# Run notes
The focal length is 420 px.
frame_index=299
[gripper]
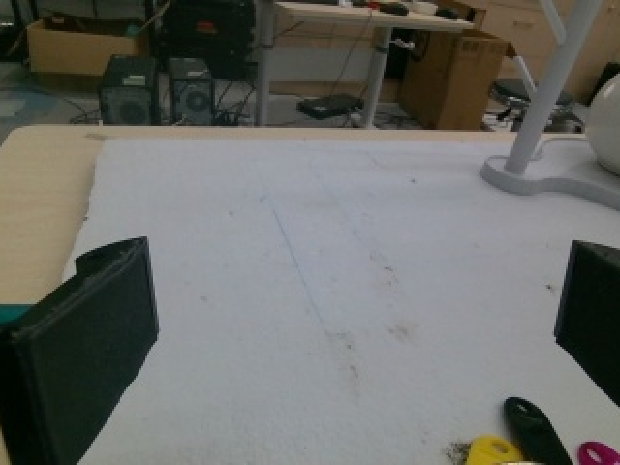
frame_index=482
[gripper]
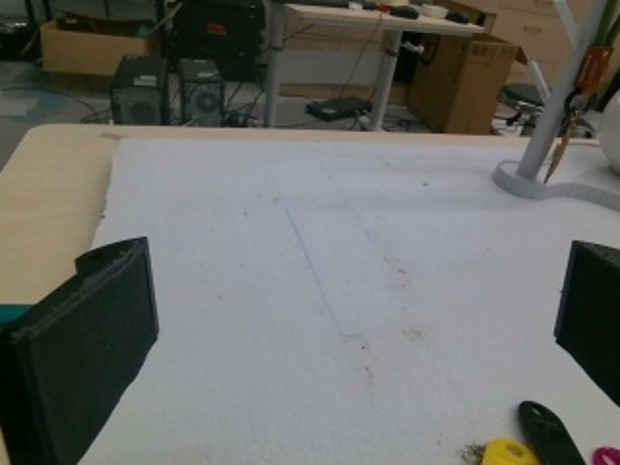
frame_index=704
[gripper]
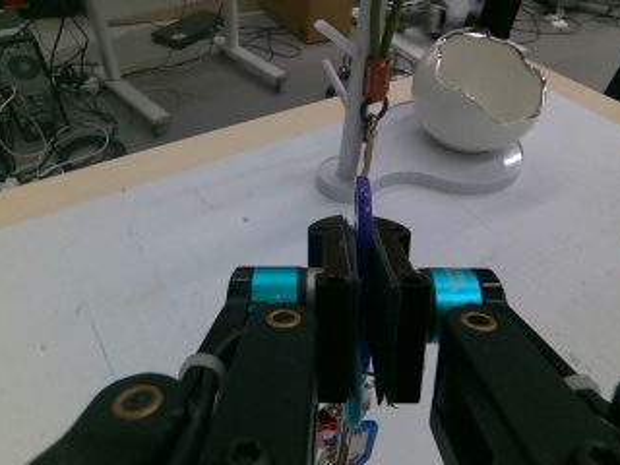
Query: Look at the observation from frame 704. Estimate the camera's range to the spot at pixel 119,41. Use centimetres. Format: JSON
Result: {"result_cm": 210.3}
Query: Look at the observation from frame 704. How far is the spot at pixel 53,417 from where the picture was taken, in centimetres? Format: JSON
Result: {"result_cm": 25.4}
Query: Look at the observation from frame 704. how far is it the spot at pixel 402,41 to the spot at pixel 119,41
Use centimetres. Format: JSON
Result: {"result_cm": 144.4}
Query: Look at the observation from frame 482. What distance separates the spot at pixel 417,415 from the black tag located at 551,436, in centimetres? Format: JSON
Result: {"result_cm": 6.0}
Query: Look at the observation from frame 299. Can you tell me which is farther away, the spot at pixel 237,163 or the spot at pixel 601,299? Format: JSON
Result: {"result": "spot at pixel 237,163"}
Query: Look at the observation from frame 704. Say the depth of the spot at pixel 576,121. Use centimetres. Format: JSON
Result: {"result_cm": 55.5}
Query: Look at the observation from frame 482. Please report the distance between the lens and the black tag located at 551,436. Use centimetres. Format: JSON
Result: {"result_cm": 18.9}
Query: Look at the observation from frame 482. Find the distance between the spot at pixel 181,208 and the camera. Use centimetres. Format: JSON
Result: {"result_cm": 31.2}
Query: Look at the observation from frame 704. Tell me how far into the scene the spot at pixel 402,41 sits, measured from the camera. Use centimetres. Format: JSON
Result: {"result_cm": 220.4}
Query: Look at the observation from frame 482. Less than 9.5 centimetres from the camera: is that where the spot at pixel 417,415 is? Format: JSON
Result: {"result": false}
